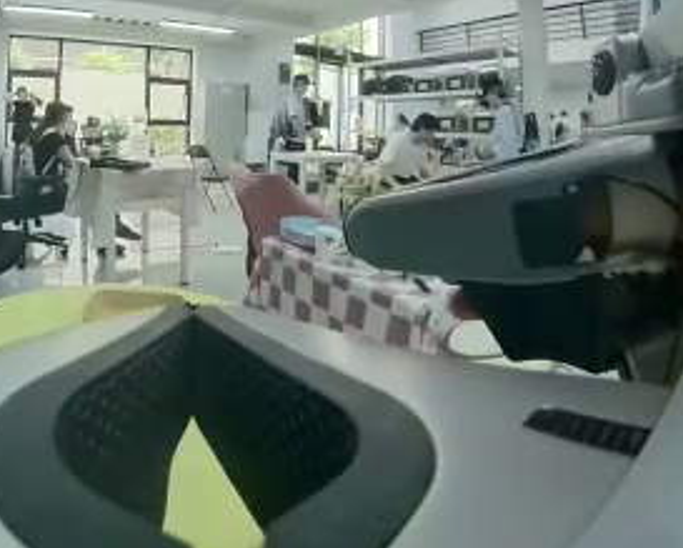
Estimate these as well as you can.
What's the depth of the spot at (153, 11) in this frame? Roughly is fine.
12 feet.
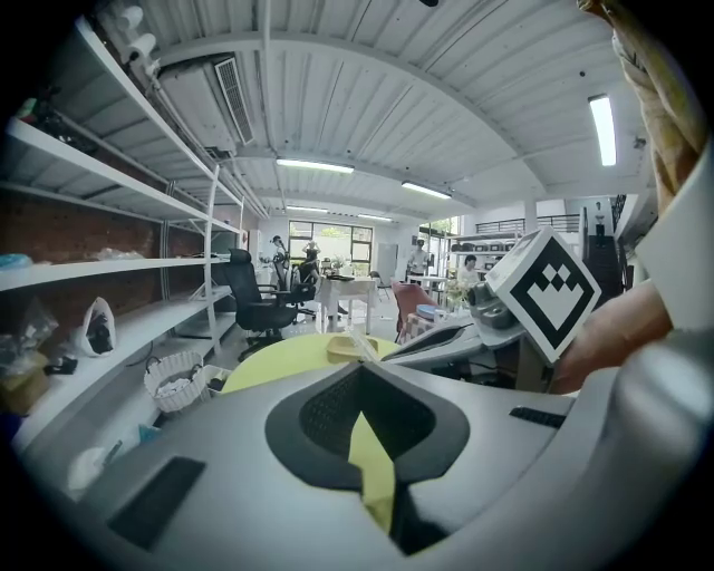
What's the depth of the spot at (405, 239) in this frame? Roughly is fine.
17 feet.
